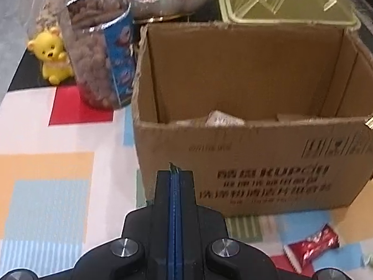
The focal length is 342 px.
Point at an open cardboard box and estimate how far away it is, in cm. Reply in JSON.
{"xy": [261, 177], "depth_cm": 29.2}
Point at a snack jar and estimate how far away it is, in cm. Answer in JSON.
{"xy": [102, 55], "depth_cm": 41.8}
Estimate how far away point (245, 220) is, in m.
0.348
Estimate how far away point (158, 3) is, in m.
0.501
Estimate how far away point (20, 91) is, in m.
0.522
